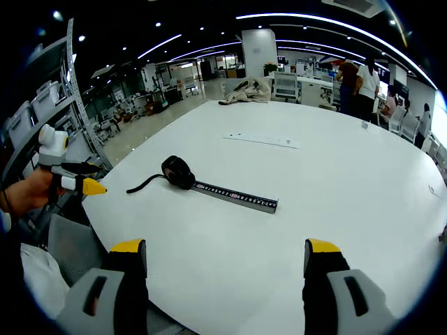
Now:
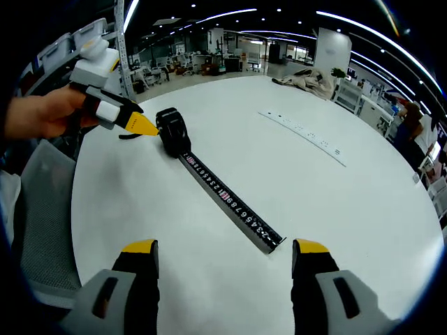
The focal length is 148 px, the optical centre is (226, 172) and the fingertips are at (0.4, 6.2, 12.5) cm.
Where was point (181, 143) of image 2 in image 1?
[189, 177]
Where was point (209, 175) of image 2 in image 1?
[218, 190]
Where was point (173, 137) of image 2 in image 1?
[183, 175]
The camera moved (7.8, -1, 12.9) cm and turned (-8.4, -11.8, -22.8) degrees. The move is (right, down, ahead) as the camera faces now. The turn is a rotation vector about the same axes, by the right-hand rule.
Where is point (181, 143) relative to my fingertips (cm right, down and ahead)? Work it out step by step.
In image 1: (189, 177)
Lens distortion: small
Corrected for the turn = (189, 177) rotated by (8.4, 11.8, 22.8) degrees = (224, 147)
Shift in x = 224 − 181 = 43 px
Pixels from centre = 224 − 226 = -2 px
Depth = (focal length × move right − pixels from centre × move ahead) ÷ shift = (148 × 7.8 − (-2) × 12.9) ÷ 43 = (1154.4 − (-25.8)) ÷ 43 = 1180.2 ÷ 43 = 27.4 cm
Right of the camera ≈ -8.6 cm
Down from the camera ≈ -5.6 cm
Offset = (right, down, depth) − fingertips = (-8.6, -5.6, 27.4) − (0.4, 6.2, 12.5) = (-9.0, -11.8, 14.9) cm
If I closed now, would that point be between the fingertips? no
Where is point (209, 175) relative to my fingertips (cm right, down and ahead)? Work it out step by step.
In image 1: (218, 190)
Lens distortion: small
Corrected for the turn = (218, 190) rotated by (8.4, 11.8, 22.8) degrees = (246, 170)
Shift in x = 246 − 209 = 37 px
Pixels from centre = 246 − 226 = 20 px
Depth = (focal length × move right − pixels from centre × move ahead) ÷ shift = (148 × 7.8 − 20 × 12.9) ÷ 37 = (1154.4 − 258) ÷ 37 = 896.4 ÷ 37 = 24.2 cm
Right of the camera = (x − centre x) × depth ÷ focal length = (209 − 226) × 24.2 ÷ 148 = -2.8 cm
Down from the camera = (y − centre y) × depth ÷ focal length = (175 − 172) × 24.2 ÷ 148 = 0.5 cm
Offset = (right, down, depth) − fingertips = (-2.8, 0.5, 24.2) − (0.4, 6.2, 12.5) = (-3.2, -5.7, 11.7) cm
If I closed now, would that point be between the fingertips? no
